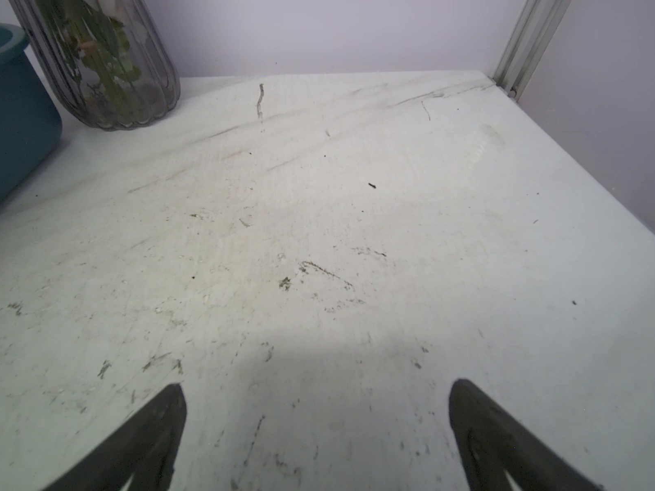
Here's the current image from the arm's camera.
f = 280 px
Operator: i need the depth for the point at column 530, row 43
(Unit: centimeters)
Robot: Roughly 34.7 cm.
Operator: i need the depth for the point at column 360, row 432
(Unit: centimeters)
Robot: Roughly 12.3 cm.
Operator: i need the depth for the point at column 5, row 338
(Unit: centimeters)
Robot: Roughly 13.3 cm.
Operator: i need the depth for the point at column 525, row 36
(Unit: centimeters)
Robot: Roughly 34.9 cm.
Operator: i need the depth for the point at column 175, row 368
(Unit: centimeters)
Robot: Roughly 13.1 cm.
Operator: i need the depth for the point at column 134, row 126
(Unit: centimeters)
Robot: Roughly 25.0 cm.
